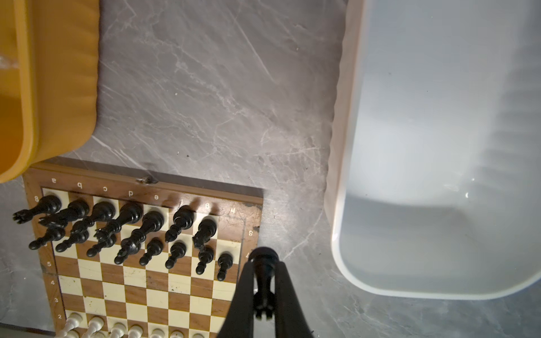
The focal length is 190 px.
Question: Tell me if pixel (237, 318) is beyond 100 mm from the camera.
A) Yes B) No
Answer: B

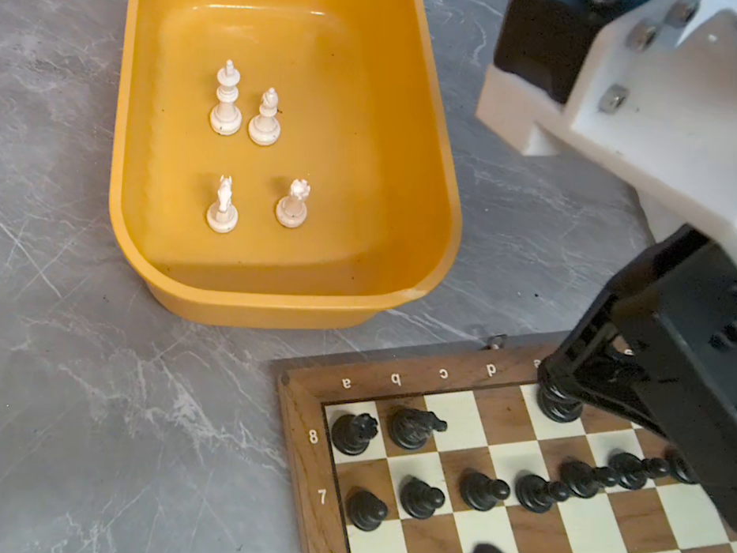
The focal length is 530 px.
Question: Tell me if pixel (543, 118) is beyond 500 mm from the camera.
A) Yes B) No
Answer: B

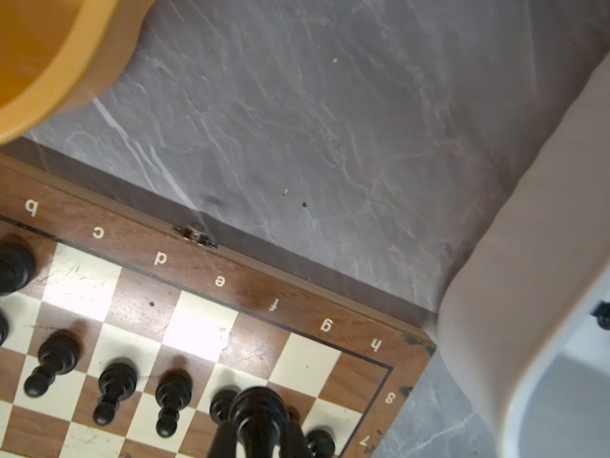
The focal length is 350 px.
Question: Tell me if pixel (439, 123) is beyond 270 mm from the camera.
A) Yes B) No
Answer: B

